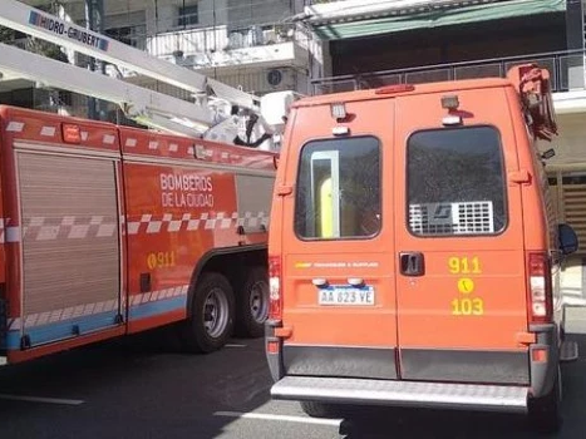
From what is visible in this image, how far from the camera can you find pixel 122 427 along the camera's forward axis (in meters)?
6.08

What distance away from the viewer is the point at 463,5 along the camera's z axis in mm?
18059

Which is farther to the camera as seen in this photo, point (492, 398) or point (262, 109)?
point (262, 109)

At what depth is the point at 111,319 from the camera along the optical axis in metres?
7.40

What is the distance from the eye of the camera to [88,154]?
7.14 metres

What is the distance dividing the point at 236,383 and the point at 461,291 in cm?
313

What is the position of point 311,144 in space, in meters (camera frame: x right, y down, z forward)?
(0.13, -0.54, 5.59)

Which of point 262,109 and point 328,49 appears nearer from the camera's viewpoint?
point 262,109

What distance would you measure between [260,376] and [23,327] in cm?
248

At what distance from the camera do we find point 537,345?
4902 millimetres

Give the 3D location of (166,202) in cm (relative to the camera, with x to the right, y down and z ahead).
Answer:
(-135, -18, 825)

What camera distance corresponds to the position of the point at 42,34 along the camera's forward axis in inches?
313

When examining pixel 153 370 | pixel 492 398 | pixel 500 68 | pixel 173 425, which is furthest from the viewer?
pixel 500 68

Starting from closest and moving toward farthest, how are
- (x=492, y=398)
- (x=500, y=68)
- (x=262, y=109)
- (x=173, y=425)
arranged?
(x=492, y=398)
(x=173, y=425)
(x=262, y=109)
(x=500, y=68)

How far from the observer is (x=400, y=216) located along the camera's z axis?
17.4ft

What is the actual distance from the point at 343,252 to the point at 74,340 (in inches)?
115

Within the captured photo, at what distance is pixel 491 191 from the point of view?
5.11 metres

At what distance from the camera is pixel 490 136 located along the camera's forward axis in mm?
5146

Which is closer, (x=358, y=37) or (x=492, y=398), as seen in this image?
(x=492, y=398)

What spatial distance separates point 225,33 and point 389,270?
1699 cm

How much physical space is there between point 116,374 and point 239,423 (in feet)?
8.10

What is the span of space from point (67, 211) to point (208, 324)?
2.96 m

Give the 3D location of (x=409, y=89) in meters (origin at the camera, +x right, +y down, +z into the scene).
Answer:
(0.81, -0.90, 5.43)
